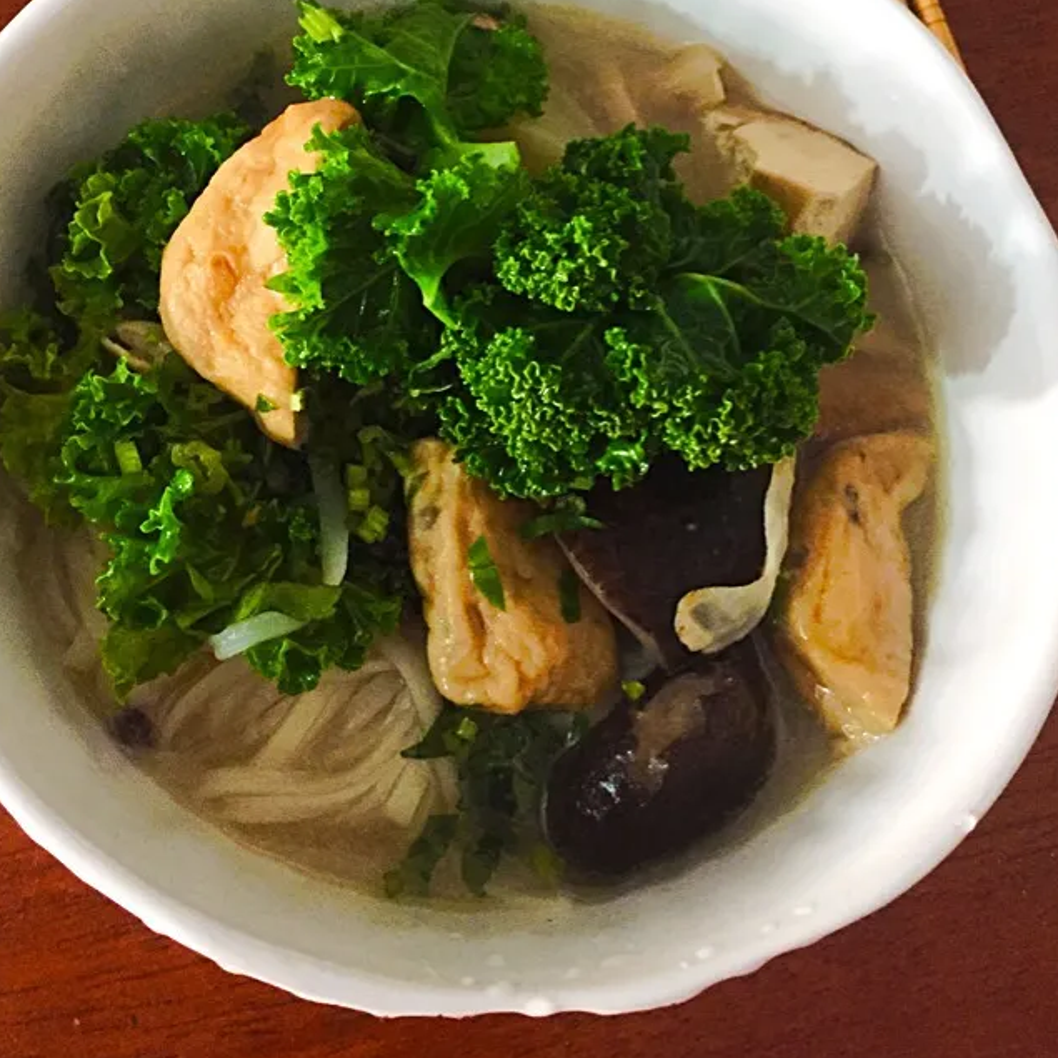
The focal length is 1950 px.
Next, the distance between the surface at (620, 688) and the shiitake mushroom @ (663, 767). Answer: ~1.4 centimetres
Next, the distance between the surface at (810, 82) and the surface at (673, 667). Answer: ~9.4 centimetres
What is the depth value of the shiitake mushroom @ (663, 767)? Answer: ~29.1 centimetres
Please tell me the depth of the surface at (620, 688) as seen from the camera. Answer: ~29.9 centimetres
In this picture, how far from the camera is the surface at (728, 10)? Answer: ~30.3 centimetres
